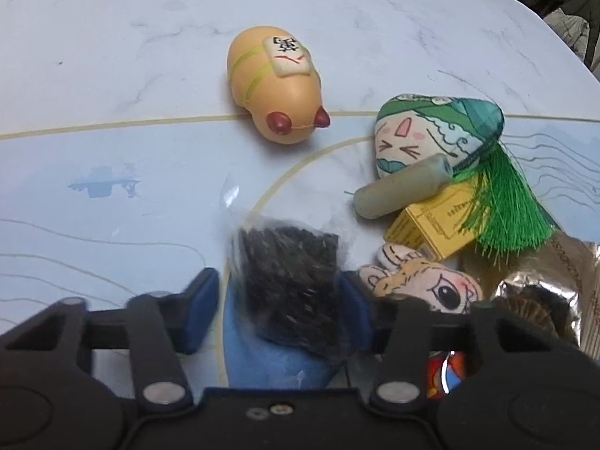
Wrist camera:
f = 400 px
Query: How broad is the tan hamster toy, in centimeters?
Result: 4.6 cm
